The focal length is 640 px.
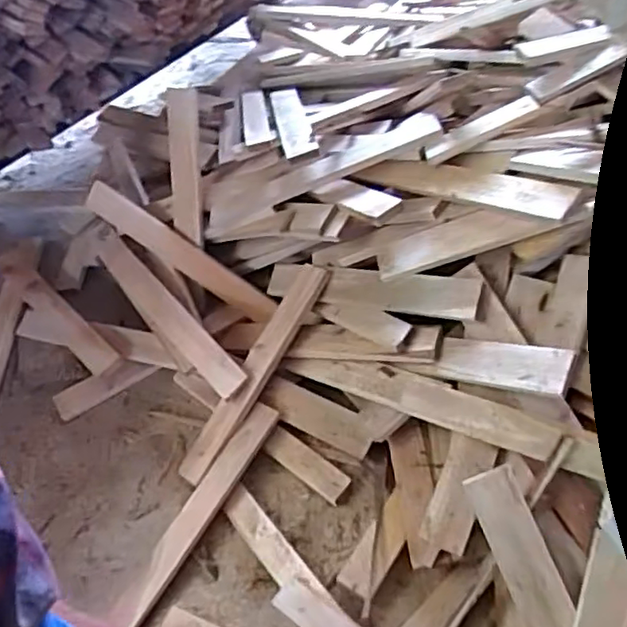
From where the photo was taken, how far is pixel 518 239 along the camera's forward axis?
114.6 cm

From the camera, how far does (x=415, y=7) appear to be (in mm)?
2042

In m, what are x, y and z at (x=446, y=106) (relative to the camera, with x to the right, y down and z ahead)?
(0.285, -0.444, 1.369)

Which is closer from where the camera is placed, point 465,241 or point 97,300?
point 465,241

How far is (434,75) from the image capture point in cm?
150.5

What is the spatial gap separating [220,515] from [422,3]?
1699mm

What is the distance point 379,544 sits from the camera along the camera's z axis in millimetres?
1127

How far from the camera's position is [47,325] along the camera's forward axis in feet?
5.034

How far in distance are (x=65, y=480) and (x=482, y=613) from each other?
83.3cm

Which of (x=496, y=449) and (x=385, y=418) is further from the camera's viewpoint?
(x=385, y=418)

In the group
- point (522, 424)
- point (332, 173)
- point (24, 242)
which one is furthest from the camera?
point (24, 242)

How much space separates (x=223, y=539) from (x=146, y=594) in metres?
0.158

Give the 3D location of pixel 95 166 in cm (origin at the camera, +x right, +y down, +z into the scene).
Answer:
(-63.7, -42.8, 186.6)

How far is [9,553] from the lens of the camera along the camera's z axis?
358 mm

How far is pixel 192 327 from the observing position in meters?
1.391

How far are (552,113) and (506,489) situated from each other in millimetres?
705

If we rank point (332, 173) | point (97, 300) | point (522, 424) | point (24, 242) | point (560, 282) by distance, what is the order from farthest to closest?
point (24, 242) > point (97, 300) > point (332, 173) > point (560, 282) > point (522, 424)

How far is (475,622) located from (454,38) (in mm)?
1281

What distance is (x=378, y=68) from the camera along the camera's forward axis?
1.608m

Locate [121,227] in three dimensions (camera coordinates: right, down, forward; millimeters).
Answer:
(-454, -204, 1512)

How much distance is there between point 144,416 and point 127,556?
31.1 centimetres

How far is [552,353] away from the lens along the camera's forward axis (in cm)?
100.9

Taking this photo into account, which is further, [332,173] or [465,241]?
[332,173]
